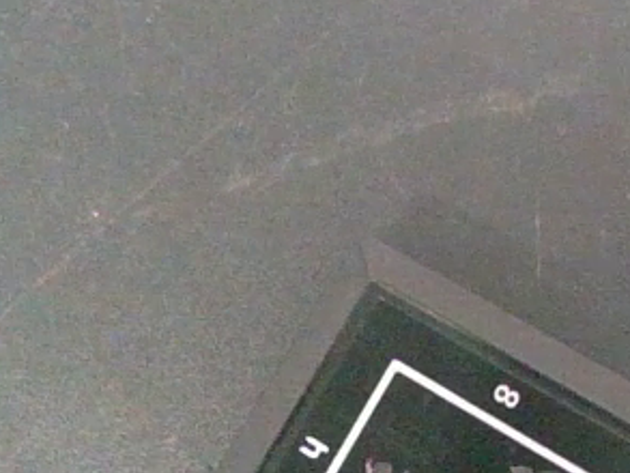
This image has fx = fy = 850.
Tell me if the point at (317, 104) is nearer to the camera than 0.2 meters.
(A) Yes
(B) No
A
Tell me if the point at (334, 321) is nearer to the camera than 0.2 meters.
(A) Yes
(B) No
A
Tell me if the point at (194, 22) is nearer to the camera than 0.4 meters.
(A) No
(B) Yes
B
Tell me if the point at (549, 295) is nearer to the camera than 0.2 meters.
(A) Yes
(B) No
A
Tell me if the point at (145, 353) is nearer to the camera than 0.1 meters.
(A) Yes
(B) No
B
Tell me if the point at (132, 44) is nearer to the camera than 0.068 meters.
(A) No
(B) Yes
A
